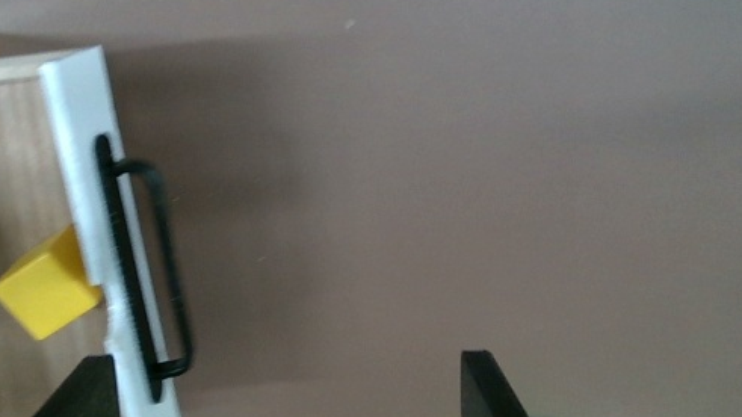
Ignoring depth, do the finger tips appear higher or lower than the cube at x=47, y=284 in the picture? The finger tips are lower in the picture.
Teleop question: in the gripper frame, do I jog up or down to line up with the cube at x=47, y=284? You'd move down.
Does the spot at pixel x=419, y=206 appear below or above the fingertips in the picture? The spot at pixel x=419, y=206 appears above the fingertips in the picture.
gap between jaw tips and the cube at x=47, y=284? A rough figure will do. About 0.29 meters straight-line.
